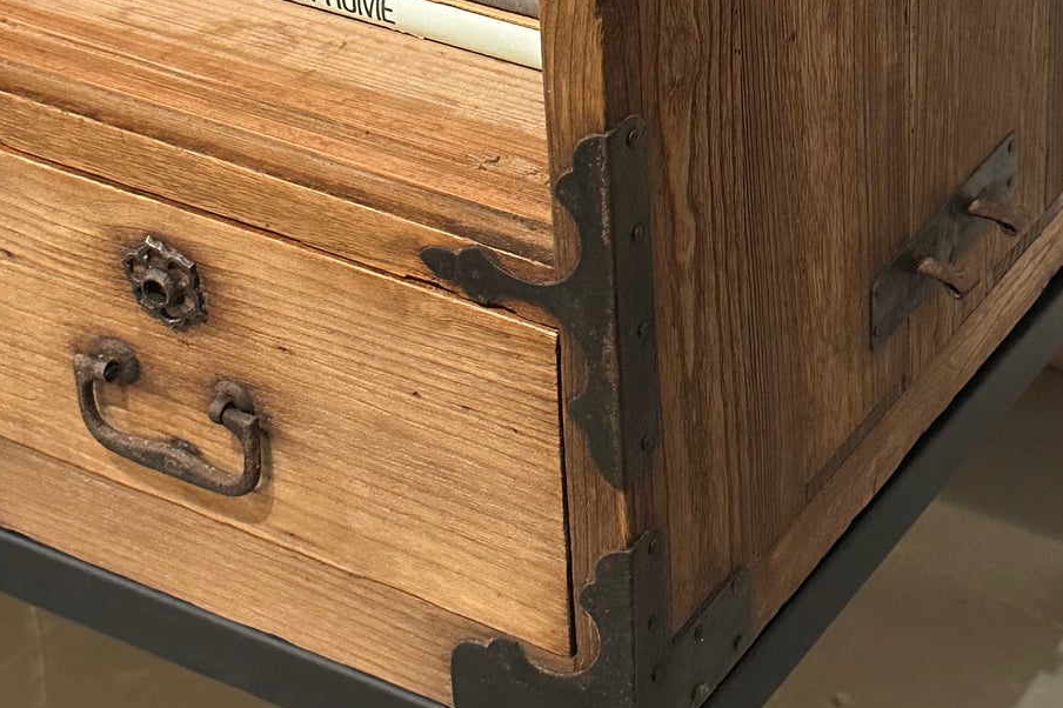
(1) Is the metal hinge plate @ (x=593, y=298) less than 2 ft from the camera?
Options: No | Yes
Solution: No
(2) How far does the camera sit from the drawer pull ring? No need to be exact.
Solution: 5 ft
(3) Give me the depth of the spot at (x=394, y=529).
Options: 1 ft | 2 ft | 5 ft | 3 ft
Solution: 5 ft
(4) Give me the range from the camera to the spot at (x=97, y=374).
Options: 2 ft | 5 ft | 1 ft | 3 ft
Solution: 5 ft
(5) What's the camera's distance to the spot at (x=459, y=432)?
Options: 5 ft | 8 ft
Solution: 5 ft
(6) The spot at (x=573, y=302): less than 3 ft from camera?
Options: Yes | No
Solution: No
